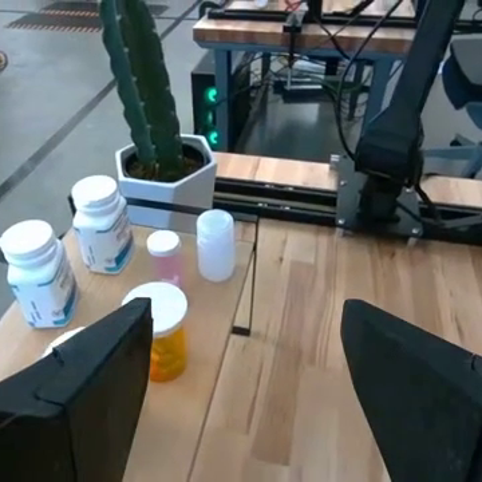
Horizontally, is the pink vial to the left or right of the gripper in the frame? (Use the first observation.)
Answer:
left
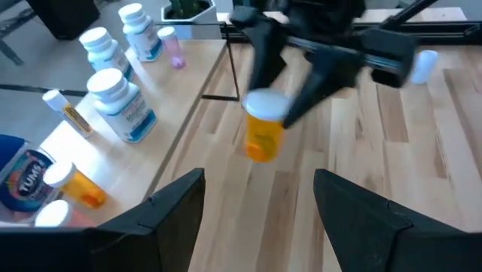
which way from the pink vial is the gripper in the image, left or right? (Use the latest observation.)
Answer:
right
